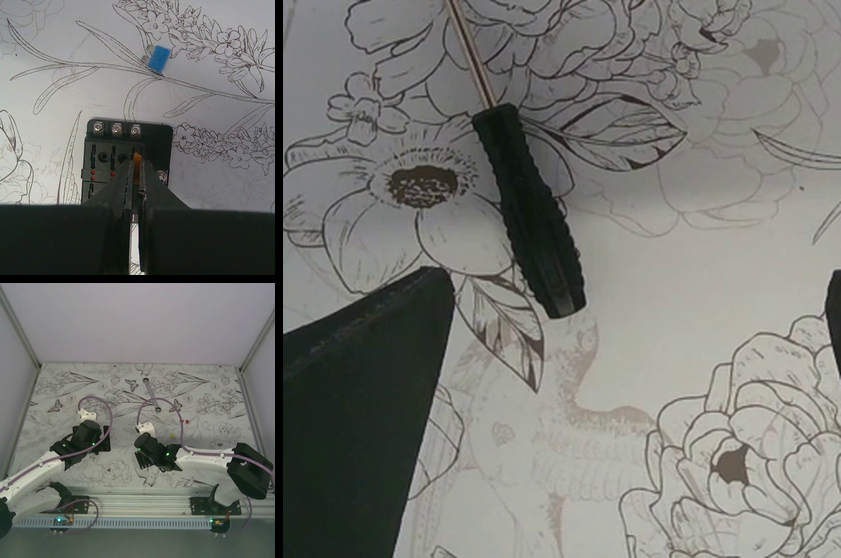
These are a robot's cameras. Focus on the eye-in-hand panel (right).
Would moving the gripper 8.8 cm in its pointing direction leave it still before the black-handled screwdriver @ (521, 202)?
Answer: no
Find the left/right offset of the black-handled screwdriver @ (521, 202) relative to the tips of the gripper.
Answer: 3.4 cm left
